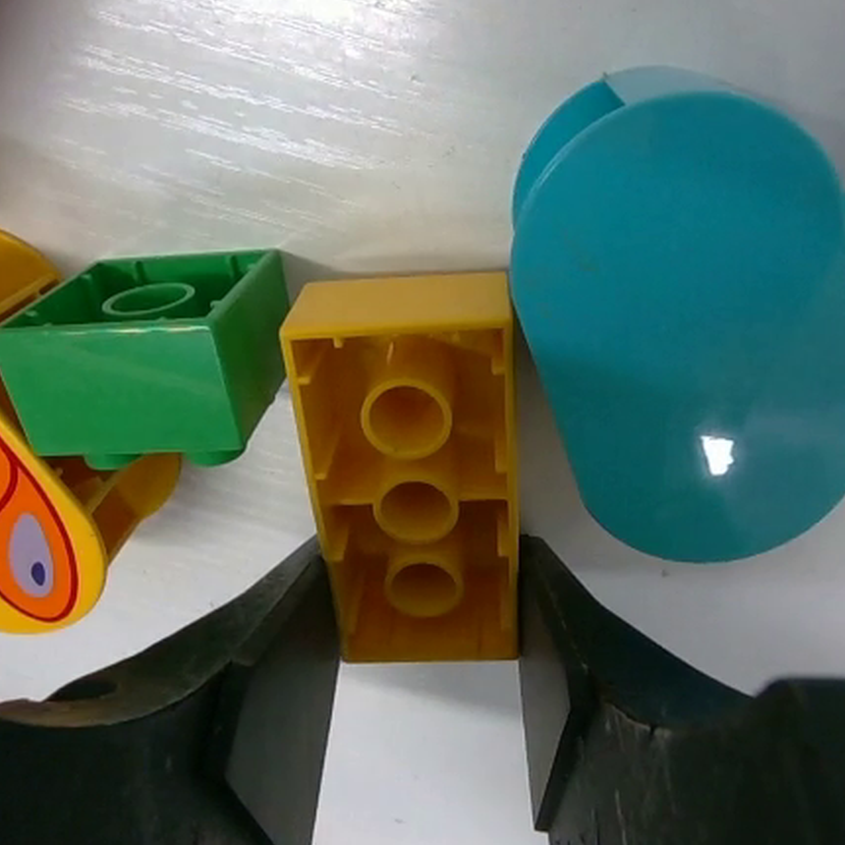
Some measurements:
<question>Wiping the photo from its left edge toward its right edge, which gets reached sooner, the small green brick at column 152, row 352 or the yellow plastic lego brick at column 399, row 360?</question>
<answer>the small green brick</answer>
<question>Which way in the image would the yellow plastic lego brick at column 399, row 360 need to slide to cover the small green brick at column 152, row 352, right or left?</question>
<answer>left</answer>
